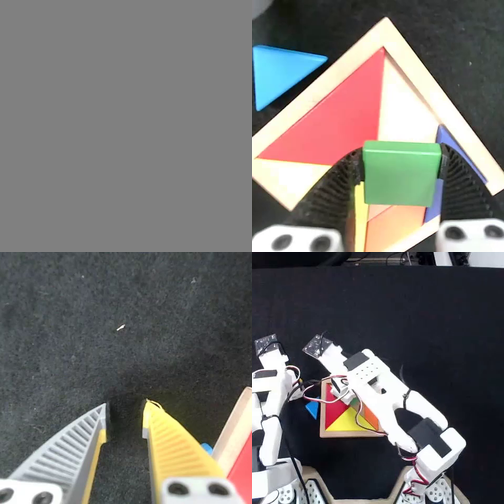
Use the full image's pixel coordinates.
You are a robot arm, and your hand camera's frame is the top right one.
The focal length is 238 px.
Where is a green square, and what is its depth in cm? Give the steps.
Position in the image: (401, 172)
Edge pixels: (364, 172), (438, 175)
Size in the image = √((438 - 364)² + (175 - 172)²) = 74 px
Physical size ≈ 3.8 cm
Depth = focal length × physical size / size in the image = 238 × 3.8 / 74 = 12.2 cm
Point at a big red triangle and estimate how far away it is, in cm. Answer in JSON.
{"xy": [336, 123], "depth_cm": 13.7}
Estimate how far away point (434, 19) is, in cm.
12.6
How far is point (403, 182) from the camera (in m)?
0.126
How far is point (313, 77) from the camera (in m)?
0.133
